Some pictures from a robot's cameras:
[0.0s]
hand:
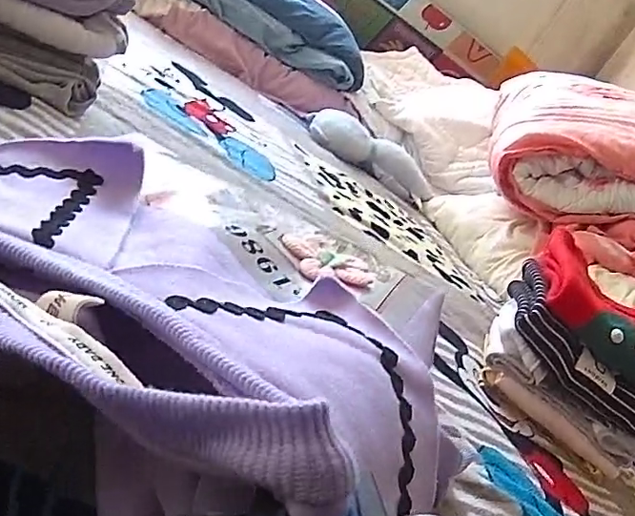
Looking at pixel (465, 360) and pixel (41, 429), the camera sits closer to pixel (41, 429).
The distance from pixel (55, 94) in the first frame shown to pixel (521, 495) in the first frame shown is 49.0 centimeters.
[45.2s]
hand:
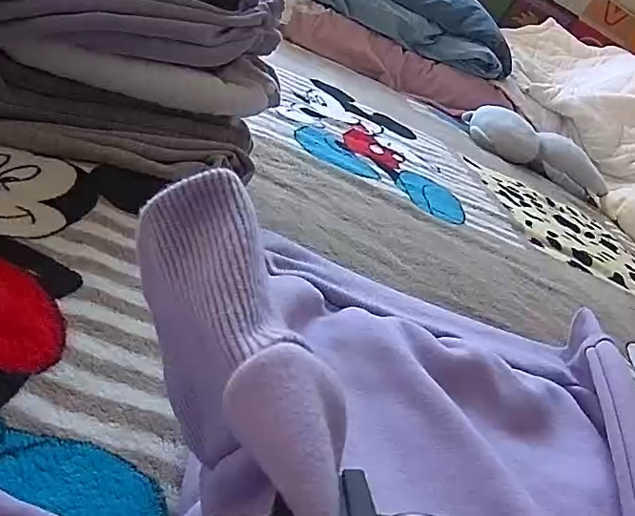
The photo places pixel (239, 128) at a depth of 49.1 centimeters.
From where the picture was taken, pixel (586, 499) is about 32.7 centimeters away.
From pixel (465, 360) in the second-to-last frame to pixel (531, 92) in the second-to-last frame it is 76.8 centimeters.
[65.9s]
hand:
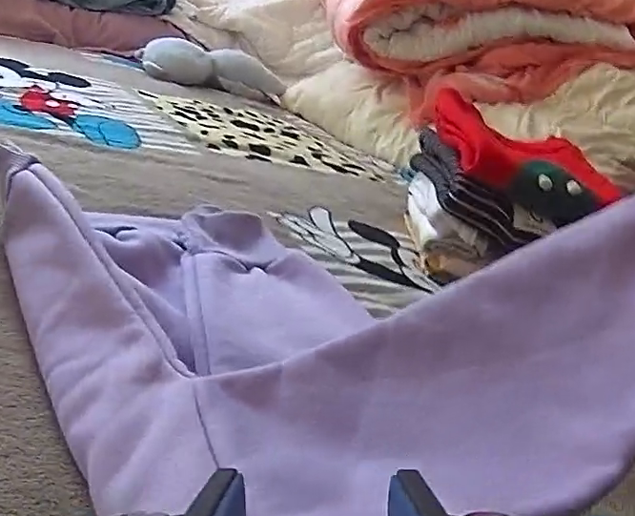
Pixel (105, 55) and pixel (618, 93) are 86.9 centimeters apart.
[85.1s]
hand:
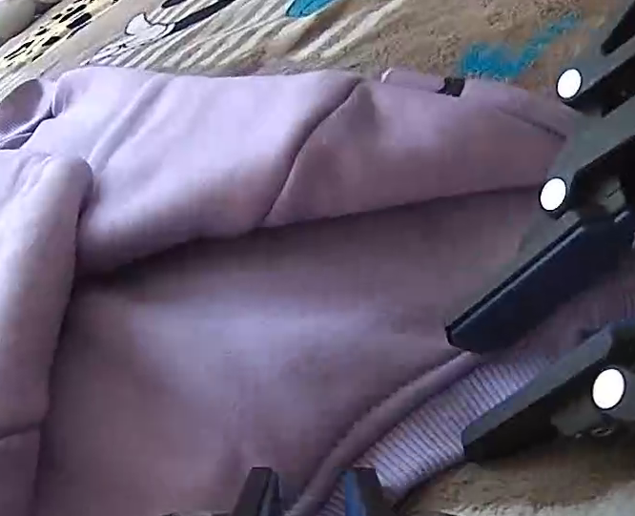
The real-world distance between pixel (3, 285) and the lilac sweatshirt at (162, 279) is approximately 4.9 centimeters.
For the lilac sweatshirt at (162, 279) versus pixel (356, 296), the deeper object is the lilac sweatshirt at (162, 279).
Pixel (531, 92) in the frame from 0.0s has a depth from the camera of 129.1 centimeters.
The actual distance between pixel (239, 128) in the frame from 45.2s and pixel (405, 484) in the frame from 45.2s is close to 29.5 centimeters.
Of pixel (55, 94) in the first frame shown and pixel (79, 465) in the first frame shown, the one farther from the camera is pixel (55, 94) in the first frame shown.
